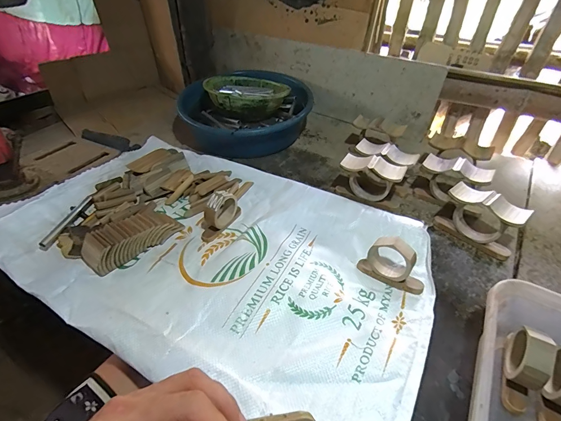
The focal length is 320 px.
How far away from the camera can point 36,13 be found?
4.456 ft

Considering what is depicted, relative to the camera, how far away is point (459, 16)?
0.716 meters

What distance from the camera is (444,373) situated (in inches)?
15.80

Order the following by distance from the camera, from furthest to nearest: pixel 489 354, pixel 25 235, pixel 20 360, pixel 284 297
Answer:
1. pixel 20 360
2. pixel 25 235
3. pixel 284 297
4. pixel 489 354

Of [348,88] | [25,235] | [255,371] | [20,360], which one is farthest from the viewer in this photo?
[20,360]

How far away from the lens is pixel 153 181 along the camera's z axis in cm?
67.1

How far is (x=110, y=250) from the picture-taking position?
50.6 centimetres

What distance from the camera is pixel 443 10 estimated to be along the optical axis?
0.725 meters

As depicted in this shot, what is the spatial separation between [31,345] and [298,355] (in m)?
1.066

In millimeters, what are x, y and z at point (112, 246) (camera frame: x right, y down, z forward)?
(-268, 58, 507)

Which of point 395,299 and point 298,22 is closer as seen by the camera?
point 395,299

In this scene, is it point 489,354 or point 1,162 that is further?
point 1,162

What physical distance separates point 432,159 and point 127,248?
0.588 m

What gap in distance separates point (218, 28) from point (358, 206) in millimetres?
749

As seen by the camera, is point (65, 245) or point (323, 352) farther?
point (65, 245)

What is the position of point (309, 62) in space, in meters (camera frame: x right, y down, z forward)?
(0.079, -0.408, 0.880)

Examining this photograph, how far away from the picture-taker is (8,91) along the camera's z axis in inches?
52.62

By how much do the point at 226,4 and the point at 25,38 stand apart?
1153 mm

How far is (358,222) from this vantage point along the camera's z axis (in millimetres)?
591

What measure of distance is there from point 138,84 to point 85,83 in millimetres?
169

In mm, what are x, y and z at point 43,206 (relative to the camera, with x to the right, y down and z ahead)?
(-441, -7, 591)

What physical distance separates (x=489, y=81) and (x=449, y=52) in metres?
0.120

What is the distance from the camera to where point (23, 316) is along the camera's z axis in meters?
1.076
